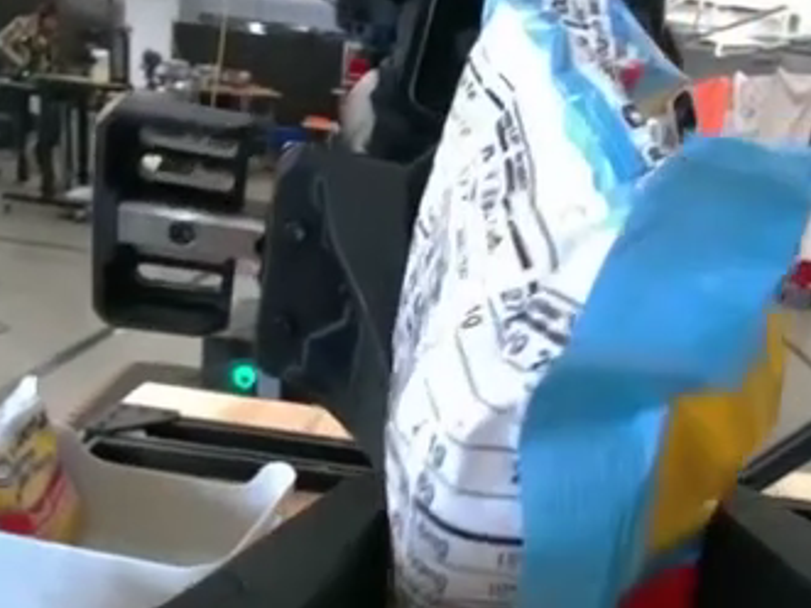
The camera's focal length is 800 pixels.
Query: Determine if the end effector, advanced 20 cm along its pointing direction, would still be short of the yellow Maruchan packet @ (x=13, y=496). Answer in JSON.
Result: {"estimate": true}
